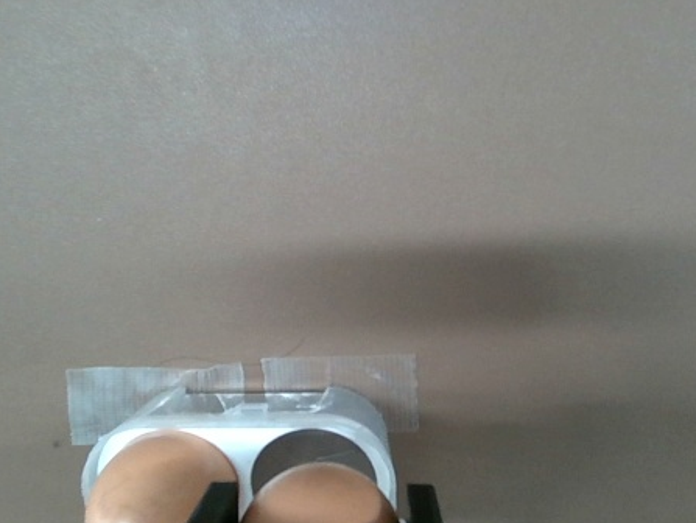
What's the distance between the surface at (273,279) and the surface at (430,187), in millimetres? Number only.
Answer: 64
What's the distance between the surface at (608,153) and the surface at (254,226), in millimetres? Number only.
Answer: 124
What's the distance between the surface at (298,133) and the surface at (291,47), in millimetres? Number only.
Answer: 28
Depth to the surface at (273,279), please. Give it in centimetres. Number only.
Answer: 21.6
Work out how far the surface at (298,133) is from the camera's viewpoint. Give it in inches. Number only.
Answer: 8.2
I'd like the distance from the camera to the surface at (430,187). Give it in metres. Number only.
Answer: 0.209
